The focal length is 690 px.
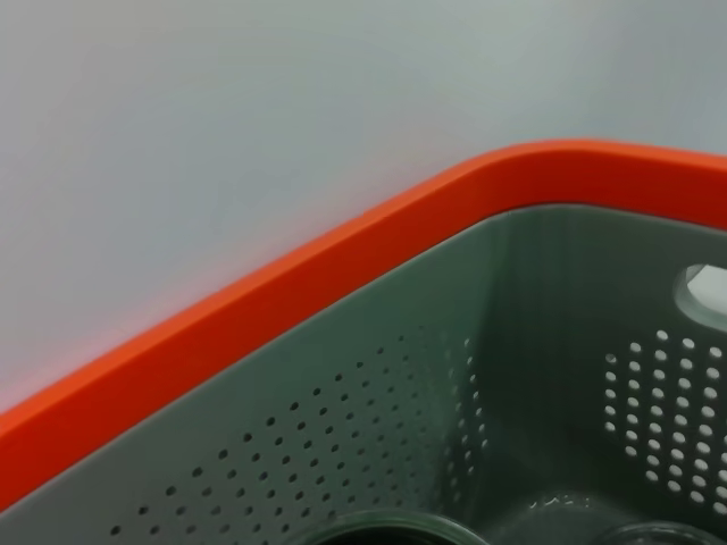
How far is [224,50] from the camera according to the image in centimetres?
20.7

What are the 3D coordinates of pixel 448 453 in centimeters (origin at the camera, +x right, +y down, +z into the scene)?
(4.1, 8.0, 31.2)

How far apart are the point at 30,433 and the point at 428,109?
17.8 centimetres

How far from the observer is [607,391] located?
304 mm

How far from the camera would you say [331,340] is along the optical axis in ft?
0.816

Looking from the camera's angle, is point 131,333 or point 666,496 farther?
point 666,496

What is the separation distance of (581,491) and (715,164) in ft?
0.602

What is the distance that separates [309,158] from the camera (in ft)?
0.785

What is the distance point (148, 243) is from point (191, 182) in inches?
0.90

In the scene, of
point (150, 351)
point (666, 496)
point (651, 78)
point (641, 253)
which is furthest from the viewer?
point (651, 78)

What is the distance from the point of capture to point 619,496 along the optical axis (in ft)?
1.090

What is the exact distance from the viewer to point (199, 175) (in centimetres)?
21.4

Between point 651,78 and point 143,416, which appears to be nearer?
point 143,416

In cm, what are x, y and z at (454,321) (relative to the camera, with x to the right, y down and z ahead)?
(4.0, 1.8, 28.3)

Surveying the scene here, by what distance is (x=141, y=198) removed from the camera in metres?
0.205

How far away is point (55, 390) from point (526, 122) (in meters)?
0.222

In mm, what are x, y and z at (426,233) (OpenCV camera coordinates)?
(26, -16, 258)

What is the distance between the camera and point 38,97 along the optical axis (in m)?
0.179

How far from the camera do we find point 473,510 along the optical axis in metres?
0.336

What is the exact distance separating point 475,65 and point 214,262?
0.135 m

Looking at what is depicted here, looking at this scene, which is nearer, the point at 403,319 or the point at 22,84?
the point at 22,84

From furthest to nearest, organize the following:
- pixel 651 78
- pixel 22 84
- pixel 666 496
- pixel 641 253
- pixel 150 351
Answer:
pixel 651 78 > pixel 666 496 > pixel 641 253 > pixel 150 351 > pixel 22 84

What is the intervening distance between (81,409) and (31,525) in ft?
0.123
